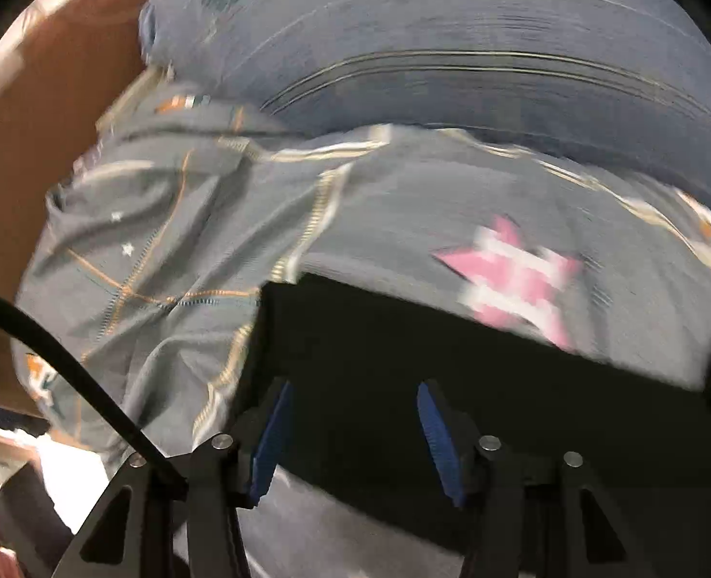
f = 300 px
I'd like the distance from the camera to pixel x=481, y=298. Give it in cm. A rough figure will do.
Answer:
16 cm
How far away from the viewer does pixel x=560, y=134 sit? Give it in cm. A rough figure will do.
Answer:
20 cm
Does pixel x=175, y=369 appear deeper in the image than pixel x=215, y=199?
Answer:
no
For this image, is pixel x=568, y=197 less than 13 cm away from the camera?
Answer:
no
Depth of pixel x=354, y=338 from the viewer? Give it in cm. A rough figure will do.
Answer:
17 cm
